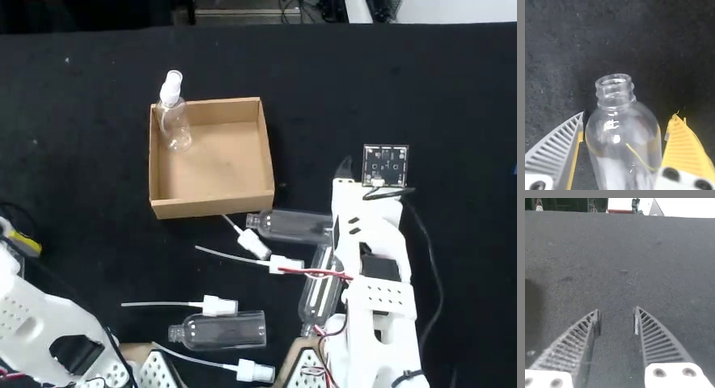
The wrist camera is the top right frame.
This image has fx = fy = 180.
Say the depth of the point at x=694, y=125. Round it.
I'd estimate 13 cm.
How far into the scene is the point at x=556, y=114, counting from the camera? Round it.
The depth is 12 cm.
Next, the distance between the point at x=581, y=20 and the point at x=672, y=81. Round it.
About 7 cm.
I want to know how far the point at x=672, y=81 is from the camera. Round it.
Somewhere near 12 cm.
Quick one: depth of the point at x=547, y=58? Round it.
11 cm.
